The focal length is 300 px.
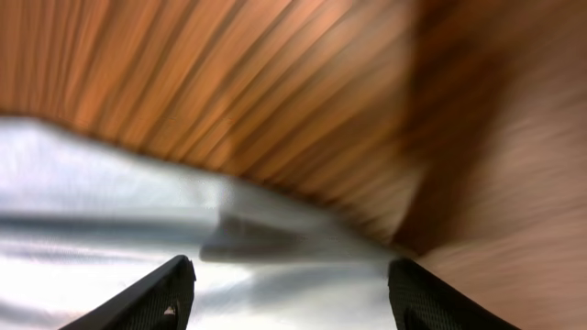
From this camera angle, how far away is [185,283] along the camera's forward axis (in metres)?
0.089

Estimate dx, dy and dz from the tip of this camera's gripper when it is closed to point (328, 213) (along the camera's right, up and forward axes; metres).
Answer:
(0.013, 0.018, 0.004)

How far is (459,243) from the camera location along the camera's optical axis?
9.0 cm

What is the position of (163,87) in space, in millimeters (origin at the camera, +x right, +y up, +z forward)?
(-40, 24, 93)

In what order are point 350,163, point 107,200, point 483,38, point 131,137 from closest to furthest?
point 483,38, point 350,163, point 131,137, point 107,200

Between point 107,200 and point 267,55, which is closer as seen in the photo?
point 267,55

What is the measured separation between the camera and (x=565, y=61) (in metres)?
0.061

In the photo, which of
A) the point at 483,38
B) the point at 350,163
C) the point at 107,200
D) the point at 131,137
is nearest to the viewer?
the point at 483,38

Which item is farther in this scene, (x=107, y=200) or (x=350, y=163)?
(x=107, y=200)

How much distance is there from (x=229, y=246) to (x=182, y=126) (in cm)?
5.3

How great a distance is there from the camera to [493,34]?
0.202 feet

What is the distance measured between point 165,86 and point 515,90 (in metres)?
0.094

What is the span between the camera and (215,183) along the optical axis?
0.352 ft

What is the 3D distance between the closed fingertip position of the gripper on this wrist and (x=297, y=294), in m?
0.038

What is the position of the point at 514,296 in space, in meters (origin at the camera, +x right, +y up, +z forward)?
(0.072, -0.043, 0.095)

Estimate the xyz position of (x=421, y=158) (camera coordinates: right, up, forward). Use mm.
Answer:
(35, 2, 80)

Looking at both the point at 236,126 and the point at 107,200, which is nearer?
the point at 236,126

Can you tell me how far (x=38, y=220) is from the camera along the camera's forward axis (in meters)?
0.162

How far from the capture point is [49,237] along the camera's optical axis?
169mm

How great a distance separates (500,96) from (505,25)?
0.050 feet

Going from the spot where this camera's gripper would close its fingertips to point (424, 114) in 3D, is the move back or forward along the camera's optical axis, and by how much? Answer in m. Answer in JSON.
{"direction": "back", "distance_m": 0.021}

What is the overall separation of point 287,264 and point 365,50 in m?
0.084

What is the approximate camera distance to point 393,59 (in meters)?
0.070

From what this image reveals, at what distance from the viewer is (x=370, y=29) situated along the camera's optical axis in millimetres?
68

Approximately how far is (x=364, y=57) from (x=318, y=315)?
0.356 ft

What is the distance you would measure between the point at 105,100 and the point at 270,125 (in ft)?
0.201

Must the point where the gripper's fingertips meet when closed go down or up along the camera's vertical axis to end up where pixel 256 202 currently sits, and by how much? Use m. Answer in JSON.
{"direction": "up", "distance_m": 0.021}
